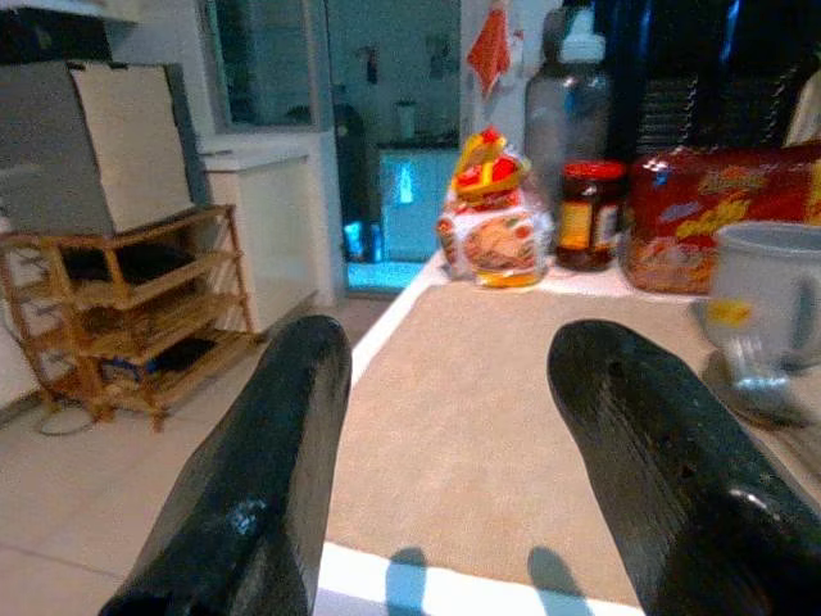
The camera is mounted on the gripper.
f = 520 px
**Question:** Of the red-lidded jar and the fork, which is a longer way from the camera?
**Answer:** The farther one is the red-lidded jar.

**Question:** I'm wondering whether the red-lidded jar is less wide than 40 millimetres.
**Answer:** no

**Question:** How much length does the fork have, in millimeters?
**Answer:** Roughly 59 millimetres.

